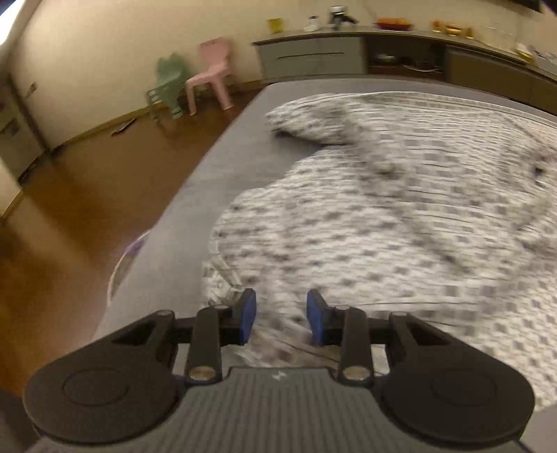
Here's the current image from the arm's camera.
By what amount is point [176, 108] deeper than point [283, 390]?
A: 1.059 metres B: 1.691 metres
B
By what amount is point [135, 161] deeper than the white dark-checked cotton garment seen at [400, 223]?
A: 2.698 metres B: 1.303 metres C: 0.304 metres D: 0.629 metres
B
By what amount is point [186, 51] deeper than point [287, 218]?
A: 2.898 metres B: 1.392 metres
B
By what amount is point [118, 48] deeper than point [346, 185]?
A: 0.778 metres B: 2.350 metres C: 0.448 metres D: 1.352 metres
D
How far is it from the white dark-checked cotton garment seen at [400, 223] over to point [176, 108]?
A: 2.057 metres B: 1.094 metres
A
